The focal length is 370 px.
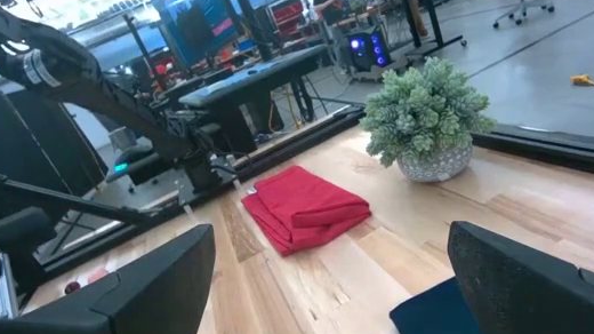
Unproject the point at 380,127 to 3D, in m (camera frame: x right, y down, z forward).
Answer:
(0.096, -0.045, 0.427)

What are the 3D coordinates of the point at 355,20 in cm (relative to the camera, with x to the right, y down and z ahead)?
(65.8, -164.0, 416.1)

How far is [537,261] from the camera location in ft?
0.251

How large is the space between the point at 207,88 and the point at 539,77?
2656mm

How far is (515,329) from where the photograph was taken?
7.8 cm

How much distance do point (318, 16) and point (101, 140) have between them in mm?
2948

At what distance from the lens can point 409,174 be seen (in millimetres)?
469

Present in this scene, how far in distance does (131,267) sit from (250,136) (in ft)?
3.772

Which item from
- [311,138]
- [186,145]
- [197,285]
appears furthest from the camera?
[311,138]

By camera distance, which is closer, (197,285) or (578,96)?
(197,285)

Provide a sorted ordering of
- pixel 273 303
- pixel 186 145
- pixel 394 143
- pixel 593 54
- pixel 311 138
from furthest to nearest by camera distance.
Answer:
pixel 593 54, pixel 311 138, pixel 186 145, pixel 394 143, pixel 273 303

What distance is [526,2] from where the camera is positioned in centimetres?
449.7

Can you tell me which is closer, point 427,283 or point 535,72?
point 427,283

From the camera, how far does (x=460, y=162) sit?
447 mm

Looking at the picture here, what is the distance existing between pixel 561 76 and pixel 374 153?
293.0 centimetres

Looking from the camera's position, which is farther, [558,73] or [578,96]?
[558,73]

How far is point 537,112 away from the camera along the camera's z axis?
7.640 ft

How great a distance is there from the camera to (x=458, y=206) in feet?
1.343

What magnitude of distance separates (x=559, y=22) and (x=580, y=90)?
1935 mm

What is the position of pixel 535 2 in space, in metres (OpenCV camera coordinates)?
(2.876, -1.978, 4.460)

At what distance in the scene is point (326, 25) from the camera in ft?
13.906

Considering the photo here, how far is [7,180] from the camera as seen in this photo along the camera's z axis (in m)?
0.651

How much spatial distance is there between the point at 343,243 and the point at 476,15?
233.20 inches
